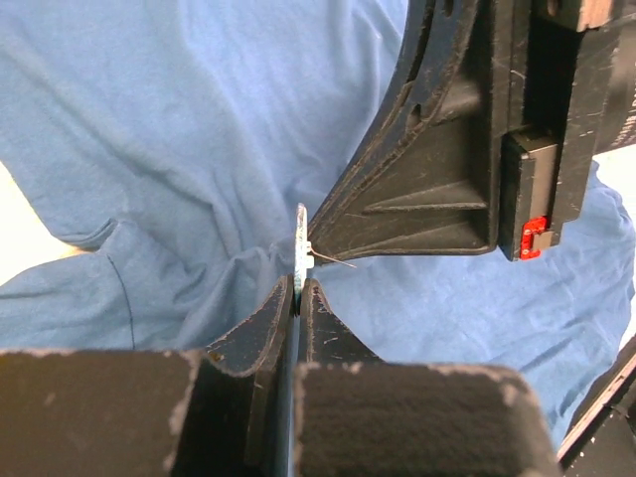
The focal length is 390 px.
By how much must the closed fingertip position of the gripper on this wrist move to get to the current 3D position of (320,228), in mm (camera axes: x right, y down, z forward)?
(8, -23, 16)

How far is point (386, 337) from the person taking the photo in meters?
0.261

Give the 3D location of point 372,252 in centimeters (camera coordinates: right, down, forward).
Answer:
(2.4, 0.5, 17.1)

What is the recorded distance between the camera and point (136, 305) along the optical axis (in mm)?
185

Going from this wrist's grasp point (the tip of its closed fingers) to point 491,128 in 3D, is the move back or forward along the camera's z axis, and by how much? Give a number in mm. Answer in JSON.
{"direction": "back", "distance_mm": 26}

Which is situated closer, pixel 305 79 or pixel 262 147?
pixel 262 147

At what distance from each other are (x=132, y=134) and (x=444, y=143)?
0.160m

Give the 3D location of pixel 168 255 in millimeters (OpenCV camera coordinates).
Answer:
(-74, 7, 194)

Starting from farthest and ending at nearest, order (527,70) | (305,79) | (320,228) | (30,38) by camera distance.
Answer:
1. (305,79)
2. (30,38)
3. (320,228)
4. (527,70)

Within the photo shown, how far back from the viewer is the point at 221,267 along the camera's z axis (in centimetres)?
21.5

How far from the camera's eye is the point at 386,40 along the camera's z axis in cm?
33.6

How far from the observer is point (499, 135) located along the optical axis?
0.409ft

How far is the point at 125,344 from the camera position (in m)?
0.190

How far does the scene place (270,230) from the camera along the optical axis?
21.7 cm

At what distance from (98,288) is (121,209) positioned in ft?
0.175

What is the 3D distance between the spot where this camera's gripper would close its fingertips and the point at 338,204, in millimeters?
37

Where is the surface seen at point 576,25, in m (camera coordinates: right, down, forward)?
(0.061, -0.051, 0.090)

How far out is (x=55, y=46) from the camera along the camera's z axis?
8.40 inches

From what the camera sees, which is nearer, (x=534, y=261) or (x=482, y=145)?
(x=482, y=145)

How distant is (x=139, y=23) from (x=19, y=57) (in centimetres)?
7.0

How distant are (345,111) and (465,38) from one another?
7.67 inches

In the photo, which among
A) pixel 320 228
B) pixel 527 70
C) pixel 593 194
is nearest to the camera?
pixel 527 70

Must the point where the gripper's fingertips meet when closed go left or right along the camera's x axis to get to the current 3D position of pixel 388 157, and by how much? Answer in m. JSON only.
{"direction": "right", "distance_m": 0.031}

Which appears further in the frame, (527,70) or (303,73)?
(303,73)

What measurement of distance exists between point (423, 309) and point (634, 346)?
0.289 meters

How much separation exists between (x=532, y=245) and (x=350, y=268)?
13.3 centimetres

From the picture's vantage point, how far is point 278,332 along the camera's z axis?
0.092 metres
